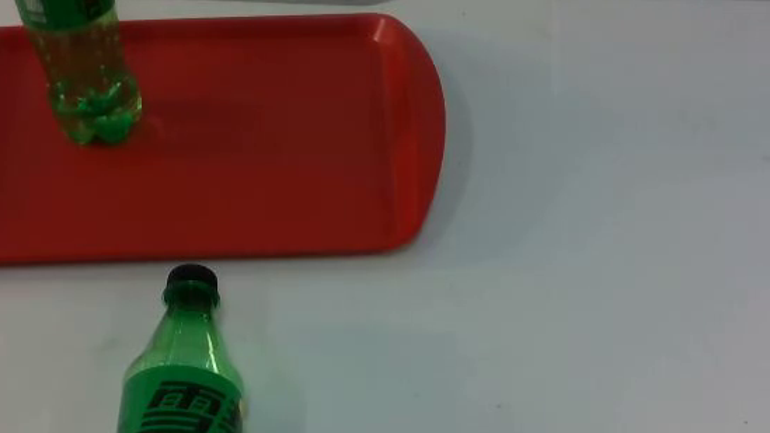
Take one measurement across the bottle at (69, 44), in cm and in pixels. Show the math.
Physical size ~ 5.3 cm
Endpoints: (38, 52), (118, 32)
Size in pixels = sqrt((118 - 38)**2 + (52 - 32)**2) = 82 px
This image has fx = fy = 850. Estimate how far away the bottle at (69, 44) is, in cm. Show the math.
Depth = focal length * physical size / size in pixels = 850 * 5.3 / 82 = 54.9 cm
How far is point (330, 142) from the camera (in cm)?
60.5
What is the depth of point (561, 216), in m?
0.549
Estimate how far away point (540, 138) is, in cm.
60.2
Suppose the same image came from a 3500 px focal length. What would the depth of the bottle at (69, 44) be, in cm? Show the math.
Depth = focal length * physical size / size in pixels = 3500 * 5.3 / 82 = 226.2 cm
